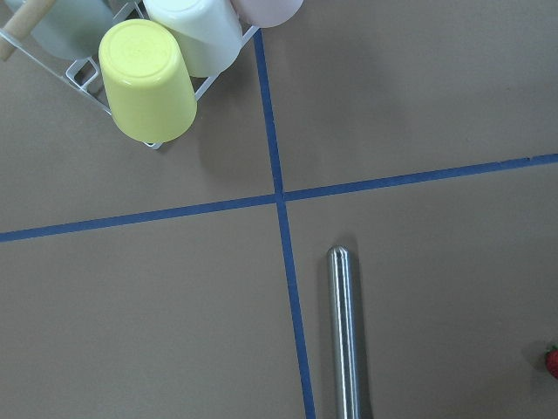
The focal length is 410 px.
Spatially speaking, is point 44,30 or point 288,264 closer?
point 44,30

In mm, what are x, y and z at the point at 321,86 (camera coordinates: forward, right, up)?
(444, 46, 137)

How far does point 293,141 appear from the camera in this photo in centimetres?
44.1

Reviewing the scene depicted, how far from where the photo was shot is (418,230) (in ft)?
1.402

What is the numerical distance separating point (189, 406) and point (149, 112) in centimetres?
30.2

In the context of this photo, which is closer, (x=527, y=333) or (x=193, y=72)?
(x=193, y=72)

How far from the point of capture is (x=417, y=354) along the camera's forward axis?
1.371 feet

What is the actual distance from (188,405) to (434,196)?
1.114ft

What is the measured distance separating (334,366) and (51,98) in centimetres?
42.7

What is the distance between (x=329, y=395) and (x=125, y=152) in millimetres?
340

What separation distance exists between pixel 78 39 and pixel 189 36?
12.3cm

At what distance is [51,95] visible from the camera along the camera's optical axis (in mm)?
458

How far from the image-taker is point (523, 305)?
41.6 cm

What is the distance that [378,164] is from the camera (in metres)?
0.435

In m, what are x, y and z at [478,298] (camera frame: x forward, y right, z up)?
(0.419, 0.206, -0.089)

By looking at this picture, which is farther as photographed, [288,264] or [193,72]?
[288,264]

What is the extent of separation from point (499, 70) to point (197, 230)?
369 millimetres

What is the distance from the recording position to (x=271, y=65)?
44.9 centimetres

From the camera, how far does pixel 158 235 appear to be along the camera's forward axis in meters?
0.440

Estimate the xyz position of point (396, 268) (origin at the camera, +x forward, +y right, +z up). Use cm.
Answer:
(42.6, 12.3, -5.9)

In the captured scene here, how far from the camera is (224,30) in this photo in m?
0.333
